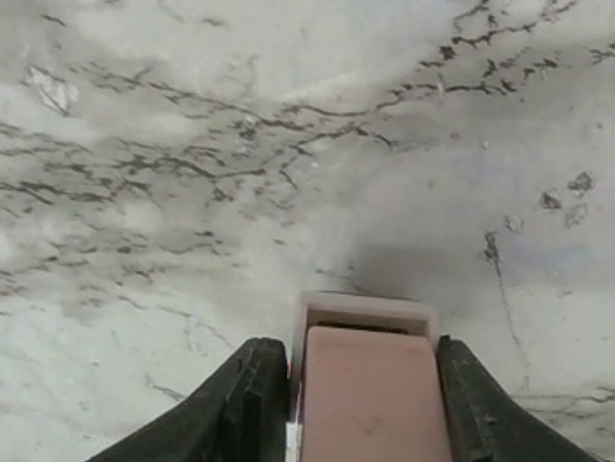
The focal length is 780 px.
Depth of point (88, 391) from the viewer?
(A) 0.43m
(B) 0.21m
(B) 0.21m
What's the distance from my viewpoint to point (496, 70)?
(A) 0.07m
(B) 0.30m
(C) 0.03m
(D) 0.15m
(D) 0.15m
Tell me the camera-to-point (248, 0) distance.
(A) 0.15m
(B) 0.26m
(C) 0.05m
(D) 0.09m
(A) 0.15m
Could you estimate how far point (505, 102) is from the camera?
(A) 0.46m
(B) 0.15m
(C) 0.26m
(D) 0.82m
(B) 0.15m
